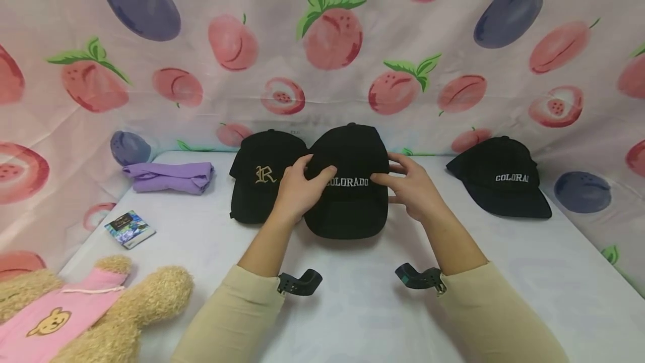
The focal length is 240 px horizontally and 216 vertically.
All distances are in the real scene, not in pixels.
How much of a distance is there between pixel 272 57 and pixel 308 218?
33.8 centimetres

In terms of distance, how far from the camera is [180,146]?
0.662 meters

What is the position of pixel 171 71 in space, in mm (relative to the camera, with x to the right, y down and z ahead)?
(-297, -244, 481)

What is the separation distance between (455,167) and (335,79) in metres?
0.392

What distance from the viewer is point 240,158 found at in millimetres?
566

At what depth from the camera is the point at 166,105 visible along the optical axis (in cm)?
55.1

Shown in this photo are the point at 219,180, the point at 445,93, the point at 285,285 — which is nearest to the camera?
the point at 285,285

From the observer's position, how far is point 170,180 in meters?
0.546

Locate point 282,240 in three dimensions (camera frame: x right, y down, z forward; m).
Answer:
(-0.053, 0.087, 0.330)

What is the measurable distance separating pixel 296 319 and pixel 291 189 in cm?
22.3

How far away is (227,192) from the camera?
0.574 m

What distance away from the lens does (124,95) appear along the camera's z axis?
0.522m

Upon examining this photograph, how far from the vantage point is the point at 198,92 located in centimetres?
51.9

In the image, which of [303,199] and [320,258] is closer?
[303,199]

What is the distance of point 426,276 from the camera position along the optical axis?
33.9 centimetres

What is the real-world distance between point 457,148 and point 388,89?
0.994 ft

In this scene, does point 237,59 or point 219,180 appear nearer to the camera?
point 237,59

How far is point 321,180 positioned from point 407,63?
31.1 cm

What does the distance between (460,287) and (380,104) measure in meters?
0.416

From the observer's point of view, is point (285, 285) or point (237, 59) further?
point (237, 59)

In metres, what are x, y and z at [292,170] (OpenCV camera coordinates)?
(-0.047, -0.023, 0.397)

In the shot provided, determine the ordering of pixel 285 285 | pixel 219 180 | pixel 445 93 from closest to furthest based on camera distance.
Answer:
pixel 285 285 < pixel 445 93 < pixel 219 180

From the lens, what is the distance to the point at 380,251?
1.484 feet
